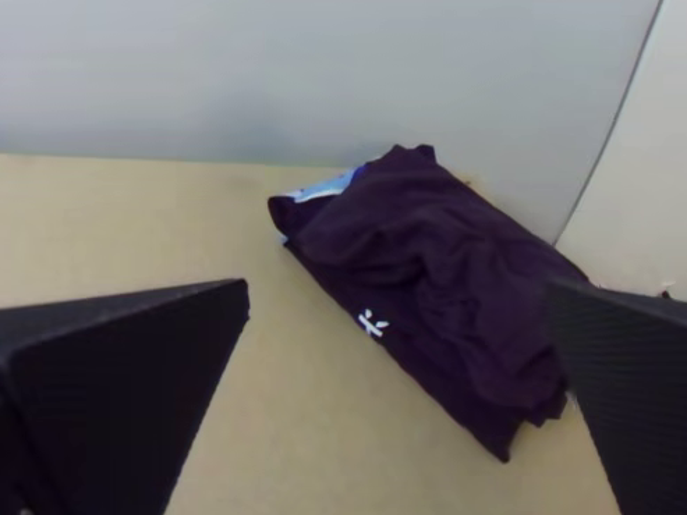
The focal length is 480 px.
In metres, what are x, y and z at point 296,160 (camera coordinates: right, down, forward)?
(-0.066, -0.131, 0.647)

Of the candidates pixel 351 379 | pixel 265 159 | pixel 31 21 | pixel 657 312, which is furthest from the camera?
pixel 265 159

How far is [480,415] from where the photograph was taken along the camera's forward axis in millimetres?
342

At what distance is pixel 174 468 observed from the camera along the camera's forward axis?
0.271 feet

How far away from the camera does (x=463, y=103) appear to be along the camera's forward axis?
2.066ft

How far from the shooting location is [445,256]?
0.349 meters

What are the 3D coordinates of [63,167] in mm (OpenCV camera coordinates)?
(-348, -93, 511)

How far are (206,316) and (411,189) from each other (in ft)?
1.146

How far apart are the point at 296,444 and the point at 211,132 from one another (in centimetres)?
41.3

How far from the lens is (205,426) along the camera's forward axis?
1.106ft

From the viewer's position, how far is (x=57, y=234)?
43.8 centimetres

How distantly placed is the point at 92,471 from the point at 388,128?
62.2 cm

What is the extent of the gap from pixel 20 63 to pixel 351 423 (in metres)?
0.558

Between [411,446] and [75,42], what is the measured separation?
556mm

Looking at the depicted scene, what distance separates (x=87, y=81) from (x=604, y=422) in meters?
0.616

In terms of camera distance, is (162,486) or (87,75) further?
(87,75)

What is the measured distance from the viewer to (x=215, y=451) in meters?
0.324

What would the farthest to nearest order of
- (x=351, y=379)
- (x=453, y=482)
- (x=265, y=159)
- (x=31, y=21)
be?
(x=265, y=159), (x=31, y=21), (x=351, y=379), (x=453, y=482)

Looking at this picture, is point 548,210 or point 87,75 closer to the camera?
point 87,75

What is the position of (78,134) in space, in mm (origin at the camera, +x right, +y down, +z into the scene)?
(-357, -146, 553)

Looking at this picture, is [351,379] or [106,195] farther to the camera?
[106,195]

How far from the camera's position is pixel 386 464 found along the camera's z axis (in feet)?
1.103

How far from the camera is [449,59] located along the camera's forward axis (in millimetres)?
574
